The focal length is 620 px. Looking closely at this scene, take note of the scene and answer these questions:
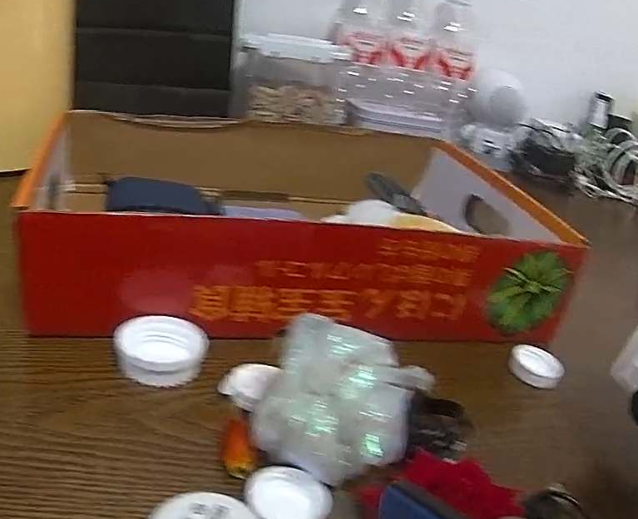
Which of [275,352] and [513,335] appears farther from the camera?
[513,335]

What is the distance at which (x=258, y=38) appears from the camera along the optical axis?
0.658 metres

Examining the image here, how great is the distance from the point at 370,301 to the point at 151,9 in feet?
1.469

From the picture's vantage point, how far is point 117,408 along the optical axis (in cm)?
25.7

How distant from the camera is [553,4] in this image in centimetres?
80.9

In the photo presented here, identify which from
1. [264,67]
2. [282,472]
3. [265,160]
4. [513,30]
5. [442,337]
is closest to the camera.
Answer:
[282,472]

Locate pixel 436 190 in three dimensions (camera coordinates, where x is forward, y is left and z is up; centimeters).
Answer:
(54.1, -10.4, 6.2)

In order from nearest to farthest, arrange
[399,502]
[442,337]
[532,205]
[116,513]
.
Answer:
[399,502]
[116,513]
[442,337]
[532,205]

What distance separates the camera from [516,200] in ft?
1.433

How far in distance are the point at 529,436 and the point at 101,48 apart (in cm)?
56.3

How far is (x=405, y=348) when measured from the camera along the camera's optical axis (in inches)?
13.65

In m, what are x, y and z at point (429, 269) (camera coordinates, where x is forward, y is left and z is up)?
(0.334, -0.060, -0.004)

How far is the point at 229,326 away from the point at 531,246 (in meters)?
0.177

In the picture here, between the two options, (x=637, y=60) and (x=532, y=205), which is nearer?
(x=532, y=205)

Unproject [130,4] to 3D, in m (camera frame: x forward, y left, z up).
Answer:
(0.604, 0.187, 0.278)

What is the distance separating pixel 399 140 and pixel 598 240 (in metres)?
0.264

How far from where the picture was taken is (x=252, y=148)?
511 mm

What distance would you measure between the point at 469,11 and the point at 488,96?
0.116 meters

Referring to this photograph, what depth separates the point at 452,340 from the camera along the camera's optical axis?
0.365 metres

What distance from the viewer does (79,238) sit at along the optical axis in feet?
0.896

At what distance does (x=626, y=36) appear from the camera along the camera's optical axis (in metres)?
0.848

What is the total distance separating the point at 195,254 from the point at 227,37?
0.420m

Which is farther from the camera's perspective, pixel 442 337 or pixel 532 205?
pixel 532 205
